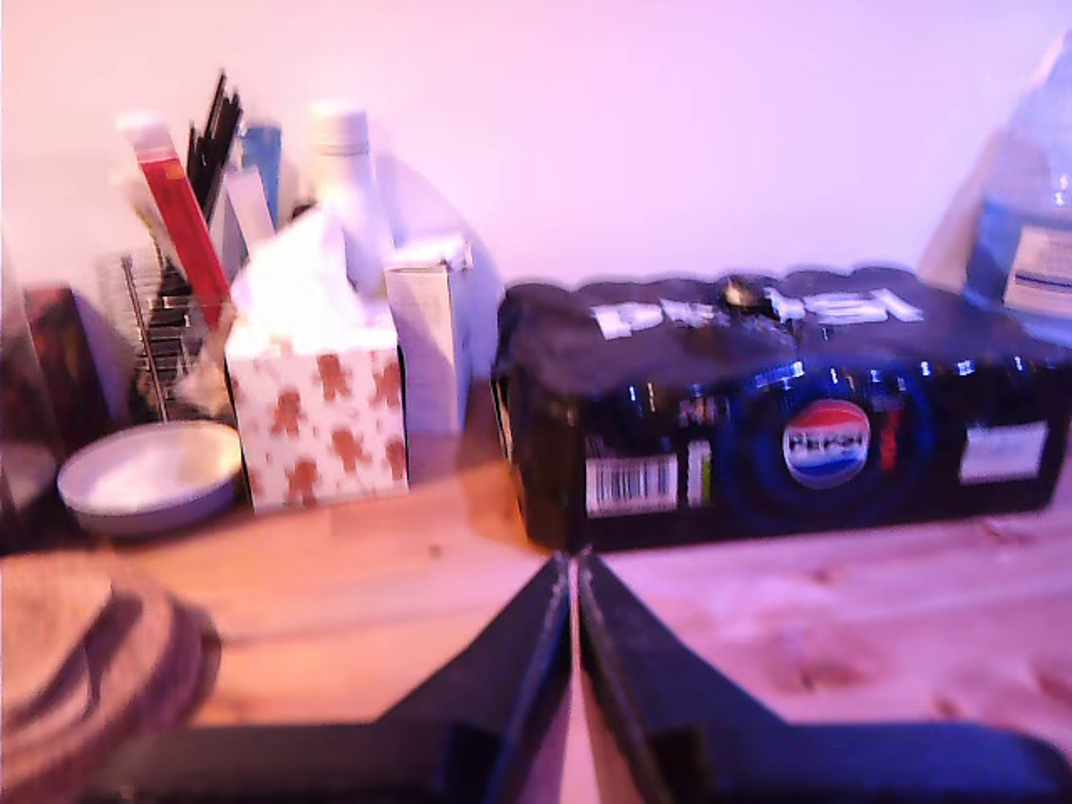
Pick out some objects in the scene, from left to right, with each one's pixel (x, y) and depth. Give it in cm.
1. round wooden coaster: [143, 654], 37.9 cm
2. wire mesh pen holder: [146, 297], 61.6 cm
3. white round dish: [149, 478], 56.5 cm
4. red and white tube: [166, 178], 50.8 cm
5. white tissue: [293, 293], 52.9 cm
6. gingerbread print tissue box: [320, 427], 53.2 cm
7. white plastic bottle: [344, 180], 59.1 cm
8. white cardboard box: [426, 278], 59.1 cm
9. black pepsi can pack: [677, 411], 46.8 cm
10. clear plastic water bottle: [1020, 260], 67.8 cm

